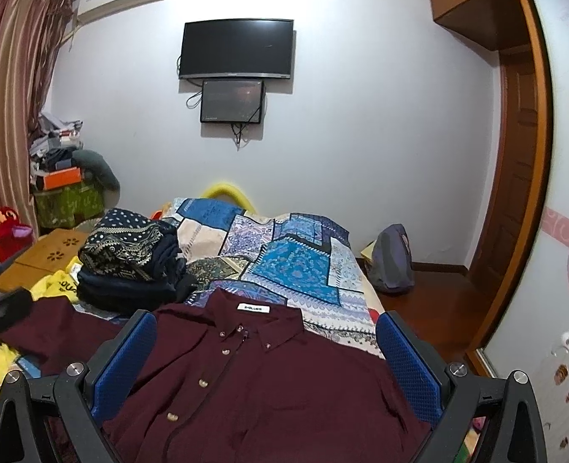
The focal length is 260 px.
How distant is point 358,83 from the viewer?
1.446 m

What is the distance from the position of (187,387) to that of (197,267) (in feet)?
1.367

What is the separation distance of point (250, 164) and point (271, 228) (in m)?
0.818

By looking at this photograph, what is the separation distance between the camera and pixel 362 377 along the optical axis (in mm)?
388

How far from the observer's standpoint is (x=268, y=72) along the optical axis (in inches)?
53.73

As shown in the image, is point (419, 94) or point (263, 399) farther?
point (419, 94)

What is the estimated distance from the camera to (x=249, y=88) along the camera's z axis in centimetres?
139.5

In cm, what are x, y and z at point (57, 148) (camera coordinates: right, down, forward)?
(-148.9, -58.0, 117.3)

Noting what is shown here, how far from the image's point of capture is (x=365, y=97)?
1481mm

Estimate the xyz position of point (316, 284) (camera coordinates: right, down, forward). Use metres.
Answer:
(0.093, 0.152, 0.741)

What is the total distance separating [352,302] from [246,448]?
20.81 inches

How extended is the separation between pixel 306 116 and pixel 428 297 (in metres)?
1.458

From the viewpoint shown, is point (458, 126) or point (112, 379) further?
point (458, 126)

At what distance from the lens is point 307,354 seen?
0.436 m

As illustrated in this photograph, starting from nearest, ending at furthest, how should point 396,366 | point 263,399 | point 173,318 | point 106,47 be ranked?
point 396,366, point 263,399, point 173,318, point 106,47

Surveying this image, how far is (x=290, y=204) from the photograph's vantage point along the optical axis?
5.696 feet

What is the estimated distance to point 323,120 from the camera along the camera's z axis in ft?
5.043

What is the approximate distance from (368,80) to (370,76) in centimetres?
3.8

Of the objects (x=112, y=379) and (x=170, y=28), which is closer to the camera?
(x=112, y=379)

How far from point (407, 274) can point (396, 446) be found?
4.962ft

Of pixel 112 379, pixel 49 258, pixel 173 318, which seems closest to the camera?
pixel 112 379

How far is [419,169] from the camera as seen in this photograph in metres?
1.649

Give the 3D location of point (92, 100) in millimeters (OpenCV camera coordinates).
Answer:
(-1422, -1021, 1382)
